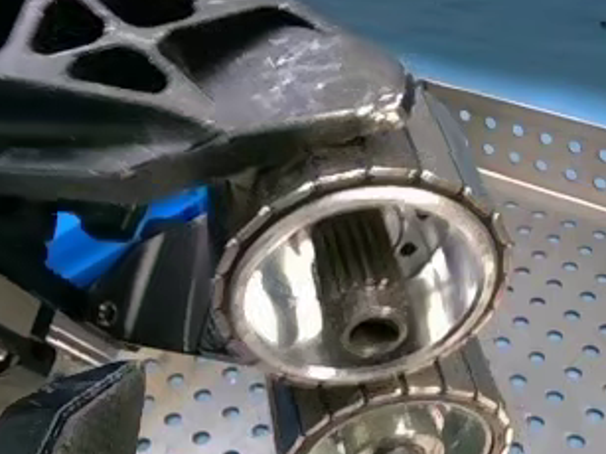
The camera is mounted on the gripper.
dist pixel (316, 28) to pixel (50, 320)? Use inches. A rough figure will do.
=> 3 in
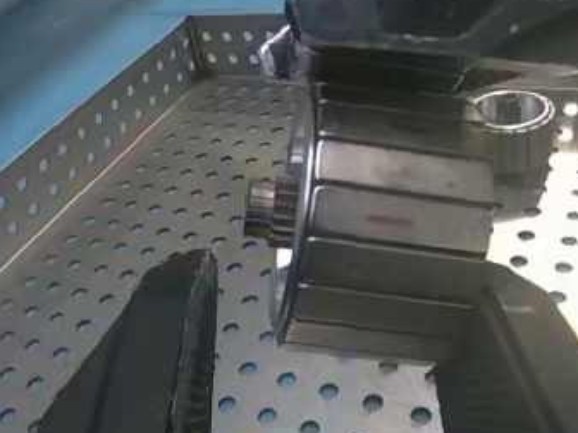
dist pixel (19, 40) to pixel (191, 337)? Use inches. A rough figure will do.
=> 21 in
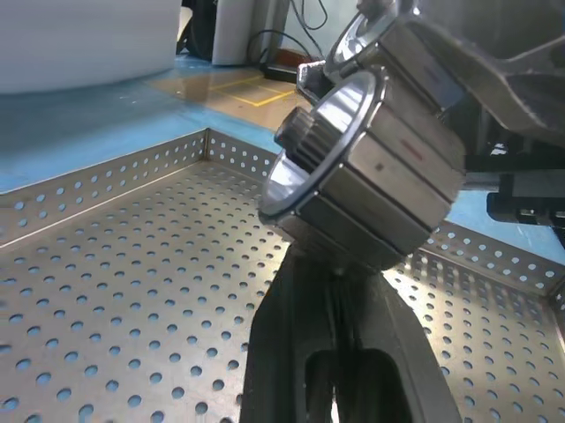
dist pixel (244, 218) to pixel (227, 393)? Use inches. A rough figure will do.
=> 7 in
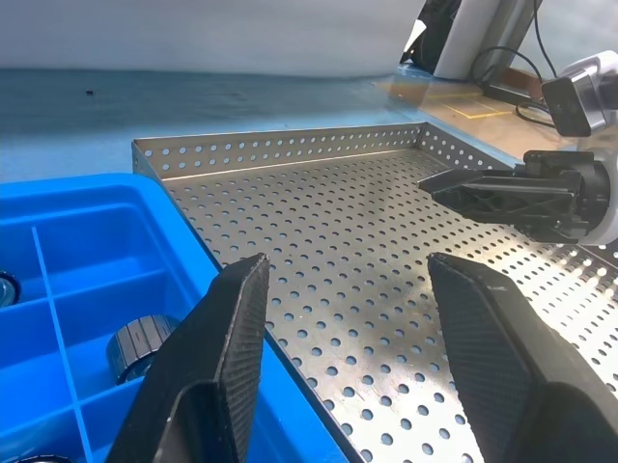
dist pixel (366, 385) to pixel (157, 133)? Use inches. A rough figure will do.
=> 13 in
